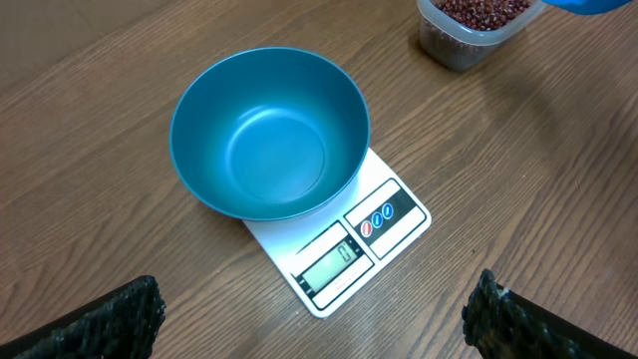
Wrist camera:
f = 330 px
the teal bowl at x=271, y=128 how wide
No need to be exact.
The real width of the teal bowl at x=271, y=128 is roughly 17 cm.

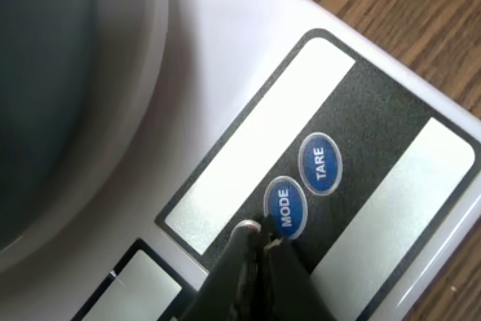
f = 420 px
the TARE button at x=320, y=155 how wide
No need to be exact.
The real width of the TARE button at x=320, y=155 is roughly 1 cm.

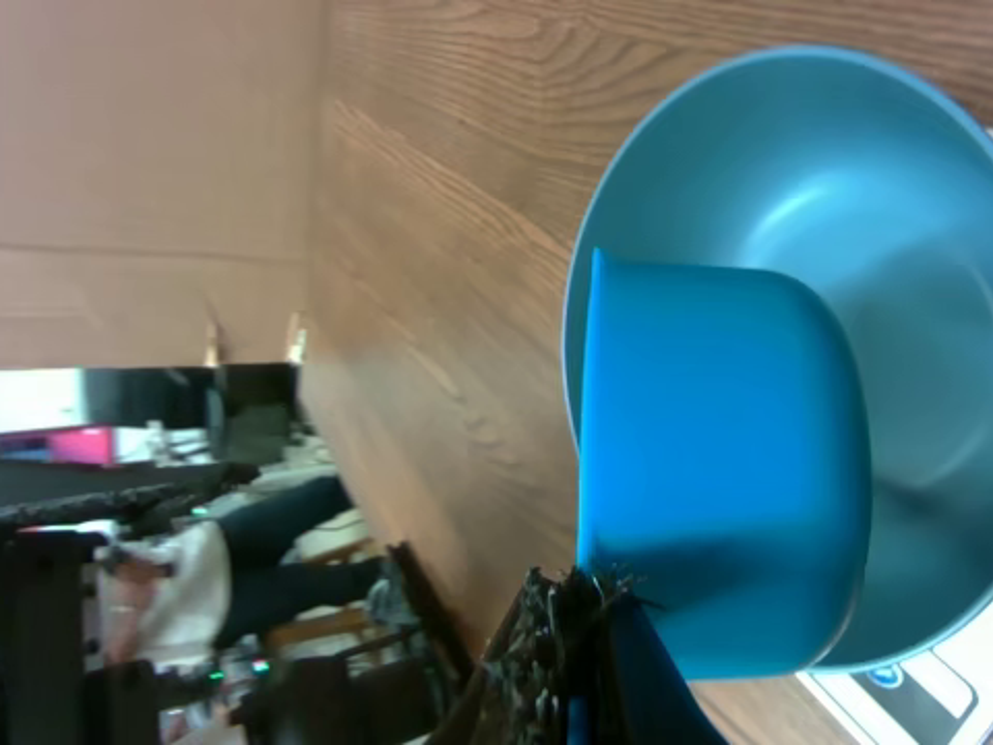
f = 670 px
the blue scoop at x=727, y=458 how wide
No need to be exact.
The real width of the blue scoop at x=727, y=458 is roughly 5 cm.

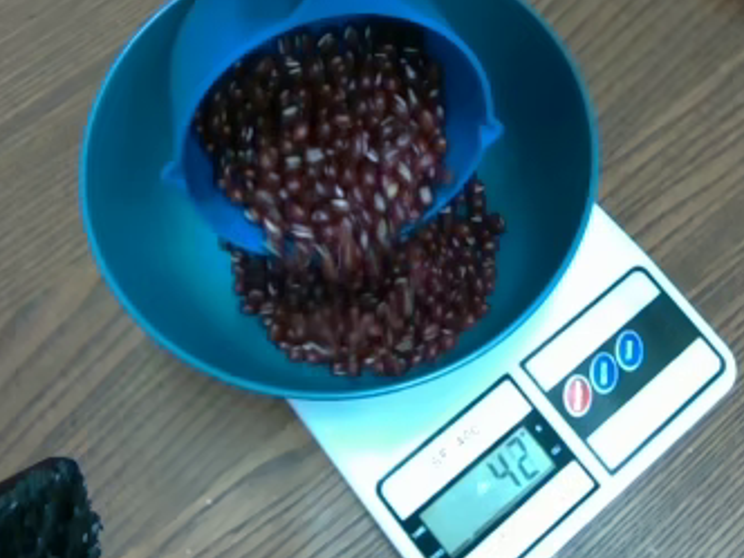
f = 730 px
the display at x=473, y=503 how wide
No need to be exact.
The real width of the display at x=473, y=503 is roughly 2 cm.

